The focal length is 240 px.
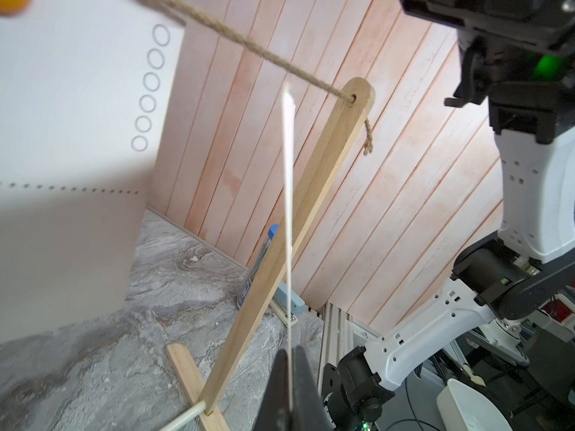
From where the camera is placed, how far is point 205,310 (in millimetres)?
523

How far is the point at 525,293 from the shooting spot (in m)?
0.310

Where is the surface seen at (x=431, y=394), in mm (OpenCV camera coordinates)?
(383, 446, 627)

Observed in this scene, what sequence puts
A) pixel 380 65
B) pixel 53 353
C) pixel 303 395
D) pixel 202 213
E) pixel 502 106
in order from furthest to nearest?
pixel 202 213
pixel 380 65
pixel 53 353
pixel 502 106
pixel 303 395

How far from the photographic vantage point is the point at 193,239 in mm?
701

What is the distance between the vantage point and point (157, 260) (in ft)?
1.893

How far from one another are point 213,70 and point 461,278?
698 millimetres

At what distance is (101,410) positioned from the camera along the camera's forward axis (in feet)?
1.049

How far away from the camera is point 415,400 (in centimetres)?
58.2

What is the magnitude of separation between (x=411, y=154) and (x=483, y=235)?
0.278 meters

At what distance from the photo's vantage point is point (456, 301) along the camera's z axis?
36.5cm

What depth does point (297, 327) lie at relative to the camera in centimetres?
61.2

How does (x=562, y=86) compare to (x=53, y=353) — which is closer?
(x=562, y=86)

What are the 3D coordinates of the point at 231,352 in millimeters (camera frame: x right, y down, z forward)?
(-73, 169, 314)

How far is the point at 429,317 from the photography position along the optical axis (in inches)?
14.86

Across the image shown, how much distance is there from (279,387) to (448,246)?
72.1 centimetres

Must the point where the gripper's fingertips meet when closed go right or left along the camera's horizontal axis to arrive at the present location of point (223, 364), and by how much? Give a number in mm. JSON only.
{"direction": "left", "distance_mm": 88}

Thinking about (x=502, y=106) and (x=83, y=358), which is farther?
(x=83, y=358)

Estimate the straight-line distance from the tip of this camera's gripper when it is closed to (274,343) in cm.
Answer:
49.2

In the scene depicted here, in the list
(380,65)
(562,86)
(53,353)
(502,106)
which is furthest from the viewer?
(380,65)

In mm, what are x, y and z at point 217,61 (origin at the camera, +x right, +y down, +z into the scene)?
(-179, -370, 631)

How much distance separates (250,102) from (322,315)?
60.2cm

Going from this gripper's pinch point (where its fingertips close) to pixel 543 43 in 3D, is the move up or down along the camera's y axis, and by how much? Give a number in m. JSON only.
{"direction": "up", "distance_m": 0.134}

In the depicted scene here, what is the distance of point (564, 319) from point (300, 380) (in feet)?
3.048

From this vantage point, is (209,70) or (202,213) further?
(202,213)

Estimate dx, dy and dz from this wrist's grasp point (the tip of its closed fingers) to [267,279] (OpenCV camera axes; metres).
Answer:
(-0.023, 0.015, 0.171)

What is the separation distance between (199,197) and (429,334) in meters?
0.658
